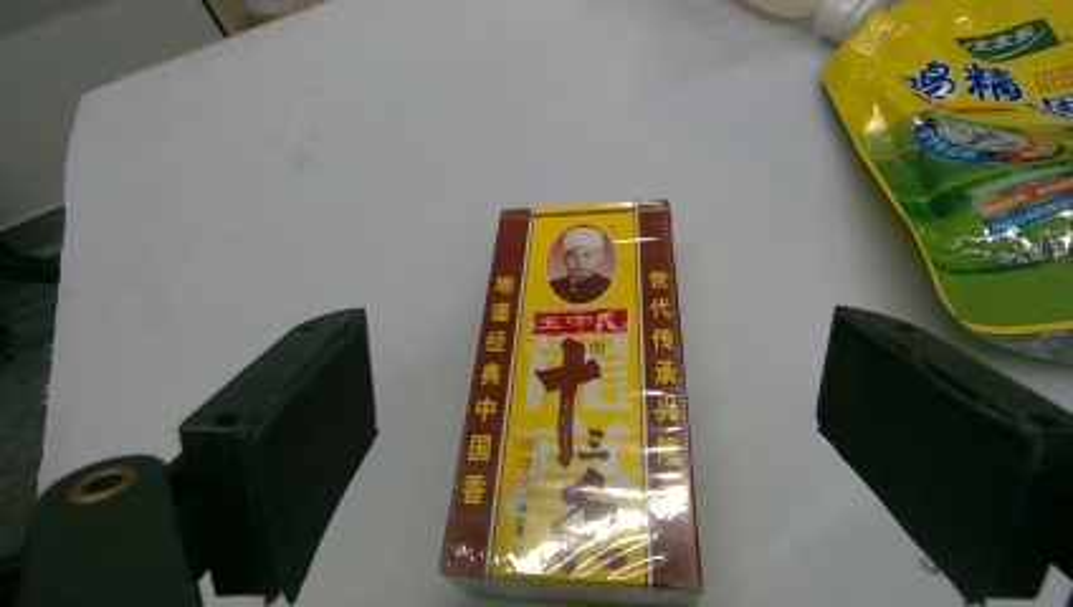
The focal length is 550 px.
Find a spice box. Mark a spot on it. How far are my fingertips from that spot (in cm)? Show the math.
Where the fingertips would meet: at (584, 340), depth ≈ 11.4 cm
Spice box: at (575, 408), depth ≈ 14.4 cm
Ahead = object depth − fingertip depth = 14.4 − 11.4 = 3.0 cm
Right of the fingertips ≈ 0.0 cm
Down from the fingertips ≈ 2.0 cm
Distance = √(ahead² + right² + down²) = √(3.0² + 0.0² + 2.0²) = 3.6 cm
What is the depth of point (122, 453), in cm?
18.7
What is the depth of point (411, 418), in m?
0.178
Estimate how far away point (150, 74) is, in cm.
36.4
